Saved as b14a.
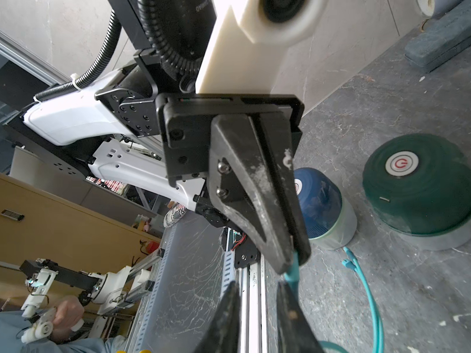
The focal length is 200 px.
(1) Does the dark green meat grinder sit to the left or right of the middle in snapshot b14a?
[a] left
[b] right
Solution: b
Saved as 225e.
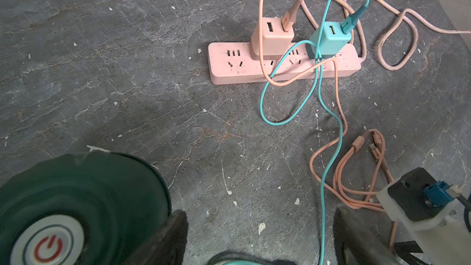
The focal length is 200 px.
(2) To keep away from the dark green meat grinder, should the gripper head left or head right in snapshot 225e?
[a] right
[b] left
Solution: a
